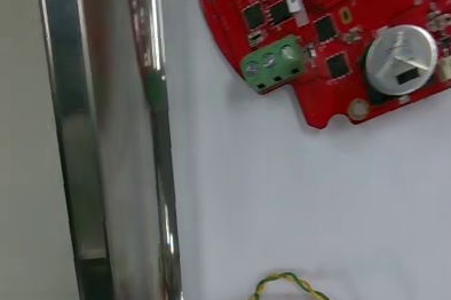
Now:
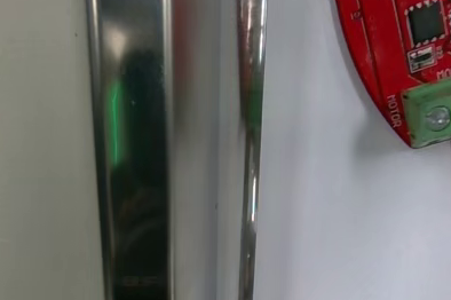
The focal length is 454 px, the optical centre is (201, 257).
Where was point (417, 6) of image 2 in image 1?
[247, 7]
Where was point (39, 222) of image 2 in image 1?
[36, 164]
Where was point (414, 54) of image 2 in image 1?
[251, 35]
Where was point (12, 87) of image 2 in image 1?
[16, 77]
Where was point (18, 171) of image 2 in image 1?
[22, 130]
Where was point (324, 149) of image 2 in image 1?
[208, 101]
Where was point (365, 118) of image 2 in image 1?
[231, 79]
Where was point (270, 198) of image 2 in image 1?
[179, 136]
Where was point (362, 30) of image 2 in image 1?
[219, 24]
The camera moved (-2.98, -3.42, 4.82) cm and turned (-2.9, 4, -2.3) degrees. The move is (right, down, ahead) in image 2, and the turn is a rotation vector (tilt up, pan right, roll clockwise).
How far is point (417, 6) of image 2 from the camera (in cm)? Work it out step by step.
Same point in image 1: (247, 7)
Lens distortion: small
With the camera's turn undone = (247, 7) rotated by (2.9, -4, 2.3) degrees = (227, -21)
Parallax in x = 227 - 417 = -190 px
Pixels from centre = 227 - 201 = 26 px
Depth = (focal length * move right - pixels from centre * move ahead) / parallax = (454 * (-2.98) - 26 * 4.82) / (-190) = (-1352.92 - 125.32) / (-190) = -1478.24 / (-190) = 7.8 cm
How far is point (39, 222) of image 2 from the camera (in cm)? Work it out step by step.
Same point in image 1: (36, 164)
Lens distortion: small
With the camera's turn undone = (36, 164) rotated by (2.9, -4, 2.3) degrees = (1, 129)
Parallax in y = 129 - 222 = -93 px
Pixels from centre = 129 - 257 = -128 px
Depth = (focal length * move down - pixels from centre * move ahead) / parallax = (454 * (-3.42) - (-128) * 4.82) / (-93) = (-1552.68 - (-616.96)) / (-93) = -935.72 / (-93) = 10.1 cm
